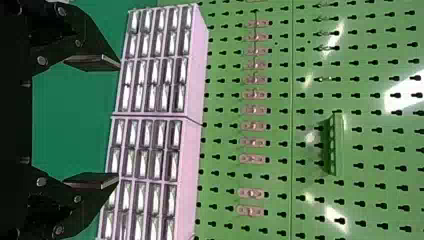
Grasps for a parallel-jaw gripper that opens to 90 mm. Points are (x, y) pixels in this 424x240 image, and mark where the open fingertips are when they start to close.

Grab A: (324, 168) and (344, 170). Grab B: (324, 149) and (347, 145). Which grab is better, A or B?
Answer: B

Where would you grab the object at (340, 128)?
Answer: [[325, 140], [345, 141]]

